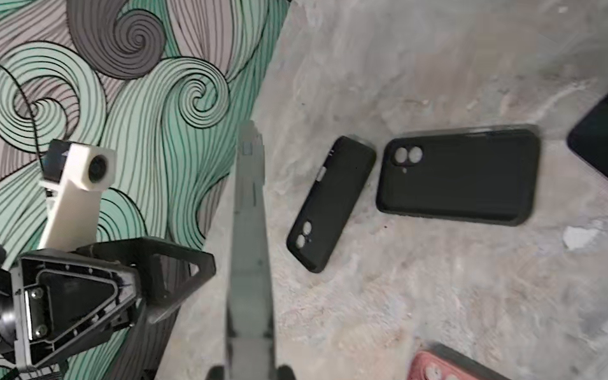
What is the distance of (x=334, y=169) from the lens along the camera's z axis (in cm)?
54.2

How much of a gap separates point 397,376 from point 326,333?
9.5cm

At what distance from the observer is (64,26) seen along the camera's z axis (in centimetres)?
62.6

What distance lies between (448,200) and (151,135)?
0.526 metres

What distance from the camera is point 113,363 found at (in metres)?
0.762

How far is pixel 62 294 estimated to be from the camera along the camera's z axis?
26.2cm

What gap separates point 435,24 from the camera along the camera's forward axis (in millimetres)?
488

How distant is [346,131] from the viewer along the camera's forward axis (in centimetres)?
55.0

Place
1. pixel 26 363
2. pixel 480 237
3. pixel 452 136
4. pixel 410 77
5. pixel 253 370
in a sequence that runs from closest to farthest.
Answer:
pixel 253 370 < pixel 26 363 < pixel 480 237 < pixel 452 136 < pixel 410 77

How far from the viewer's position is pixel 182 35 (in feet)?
2.417

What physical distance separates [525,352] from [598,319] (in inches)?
1.97

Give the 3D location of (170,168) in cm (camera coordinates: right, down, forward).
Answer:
(-24.5, -3.8, 76.7)

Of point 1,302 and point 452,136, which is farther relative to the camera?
point 452,136

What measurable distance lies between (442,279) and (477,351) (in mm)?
58

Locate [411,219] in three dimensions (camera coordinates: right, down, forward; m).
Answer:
(0.100, 0.024, 0.436)

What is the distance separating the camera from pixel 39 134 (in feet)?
2.078

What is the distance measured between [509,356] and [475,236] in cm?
8.6

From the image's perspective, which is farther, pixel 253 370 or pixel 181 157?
pixel 181 157

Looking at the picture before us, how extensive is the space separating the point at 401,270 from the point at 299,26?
1.541ft

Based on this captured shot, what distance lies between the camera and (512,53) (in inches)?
15.92

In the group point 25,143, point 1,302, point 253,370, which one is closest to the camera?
point 253,370

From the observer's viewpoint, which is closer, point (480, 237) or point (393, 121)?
point (480, 237)

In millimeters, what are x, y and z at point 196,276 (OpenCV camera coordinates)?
(-85, 62, 336)
